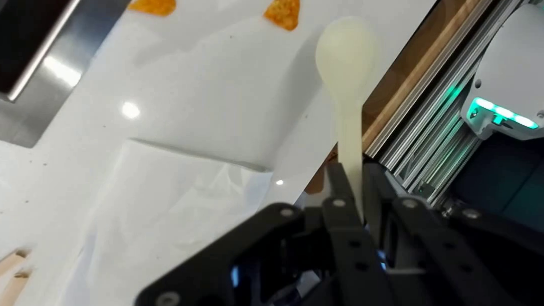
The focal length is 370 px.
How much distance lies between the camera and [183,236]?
25.1cm

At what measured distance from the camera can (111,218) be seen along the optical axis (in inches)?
8.19

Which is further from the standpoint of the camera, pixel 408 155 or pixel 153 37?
pixel 408 155

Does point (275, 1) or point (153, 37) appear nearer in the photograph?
point (153, 37)

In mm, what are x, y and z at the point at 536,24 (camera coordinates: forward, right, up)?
(420, 310, 151)

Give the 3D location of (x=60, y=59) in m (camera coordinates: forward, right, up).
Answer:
(0.153, -0.086, 0.038)

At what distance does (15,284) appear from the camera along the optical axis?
19.1cm

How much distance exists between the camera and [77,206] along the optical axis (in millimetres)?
191

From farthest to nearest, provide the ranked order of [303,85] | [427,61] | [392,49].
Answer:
[427,61]
[392,49]
[303,85]

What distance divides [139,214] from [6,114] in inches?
3.53

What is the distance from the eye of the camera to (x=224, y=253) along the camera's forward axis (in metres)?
0.10

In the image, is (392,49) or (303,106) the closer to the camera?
(303,106)

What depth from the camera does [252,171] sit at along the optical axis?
0.841 feet

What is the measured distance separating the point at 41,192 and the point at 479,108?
1.652ft

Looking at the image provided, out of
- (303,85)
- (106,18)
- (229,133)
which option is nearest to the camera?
(106,18)

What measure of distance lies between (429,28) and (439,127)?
12.4 cm

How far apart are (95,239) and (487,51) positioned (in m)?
0.46

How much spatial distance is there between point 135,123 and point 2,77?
5.8 centimetres

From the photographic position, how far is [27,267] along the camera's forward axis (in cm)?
19.1

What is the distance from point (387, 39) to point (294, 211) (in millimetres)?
217

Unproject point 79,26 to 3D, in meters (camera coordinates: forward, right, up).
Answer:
(0.152, -0.078, 0.052)

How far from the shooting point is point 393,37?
0.29 meters

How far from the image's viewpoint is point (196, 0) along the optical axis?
0.18 m
